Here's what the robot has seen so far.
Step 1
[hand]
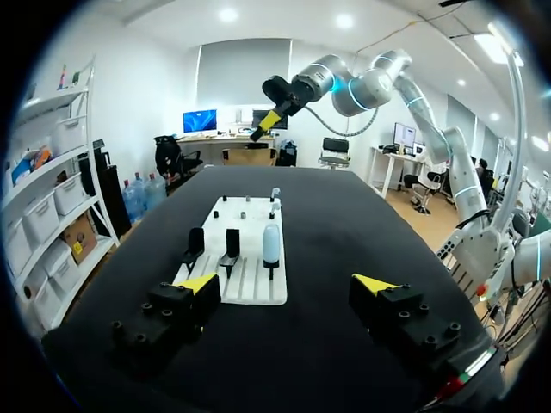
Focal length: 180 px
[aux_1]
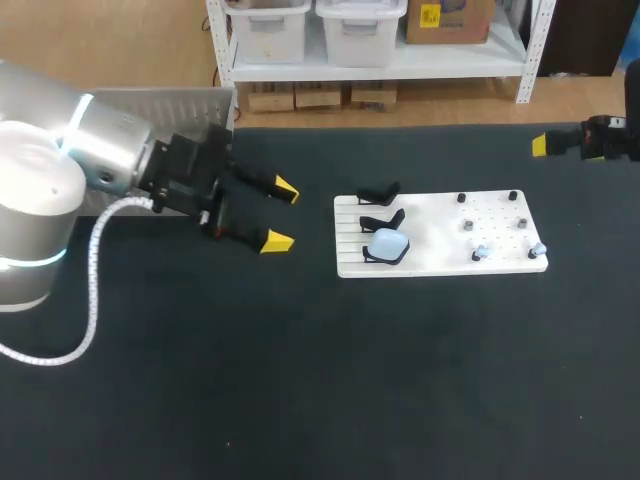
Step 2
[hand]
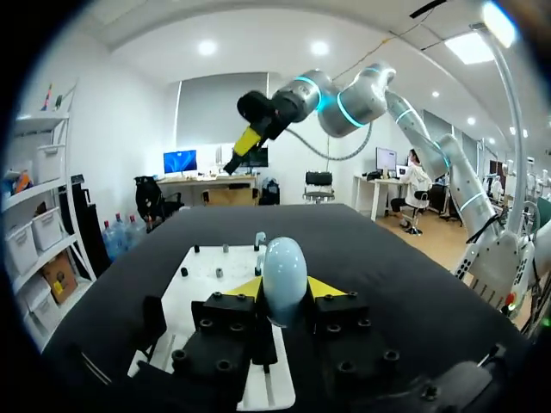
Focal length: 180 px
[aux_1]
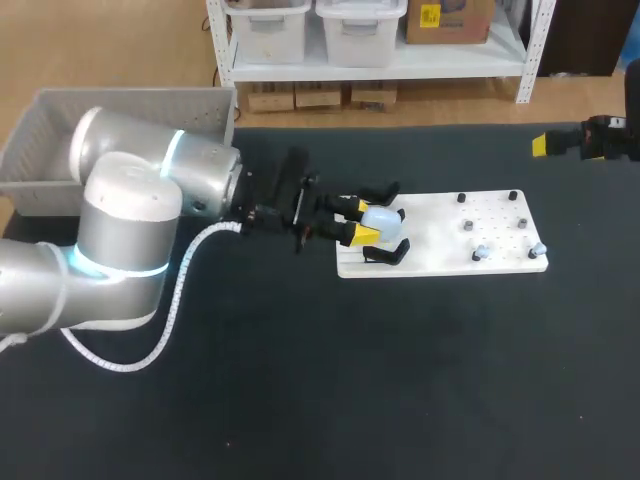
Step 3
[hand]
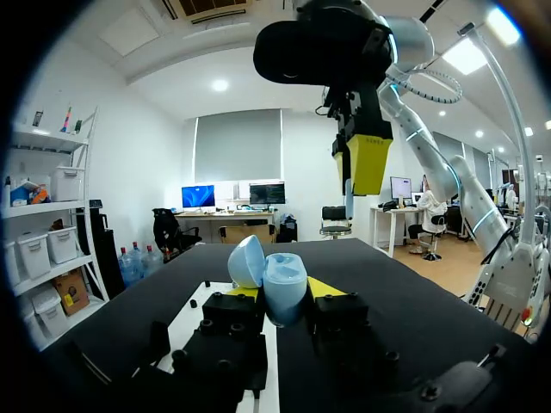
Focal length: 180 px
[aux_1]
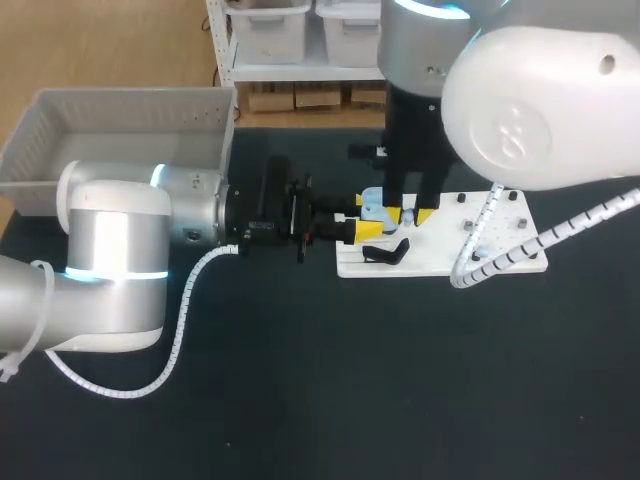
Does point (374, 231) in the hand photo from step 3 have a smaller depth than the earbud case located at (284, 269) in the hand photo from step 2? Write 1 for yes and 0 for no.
0
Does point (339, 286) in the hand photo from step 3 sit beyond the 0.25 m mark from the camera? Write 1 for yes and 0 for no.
1
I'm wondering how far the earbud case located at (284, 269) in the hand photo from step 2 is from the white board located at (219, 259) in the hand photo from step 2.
Approximately 0.251 m
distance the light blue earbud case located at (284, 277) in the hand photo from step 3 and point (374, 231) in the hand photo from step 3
Approximately 2.865 m
